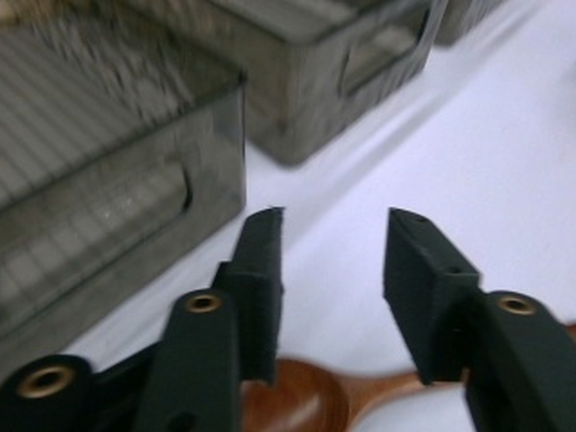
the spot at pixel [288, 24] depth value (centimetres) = 31
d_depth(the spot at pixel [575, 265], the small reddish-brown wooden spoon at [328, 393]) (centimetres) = 5
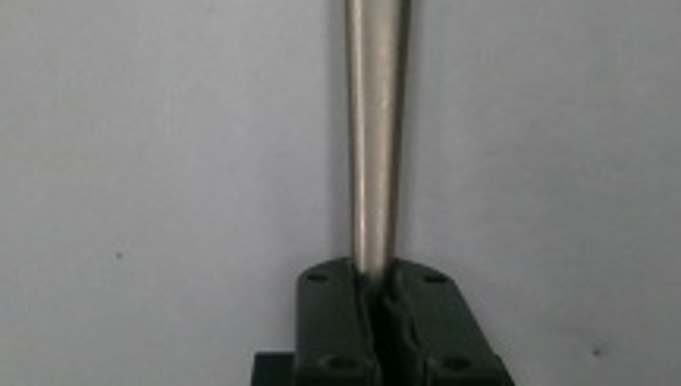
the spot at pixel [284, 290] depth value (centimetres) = 11
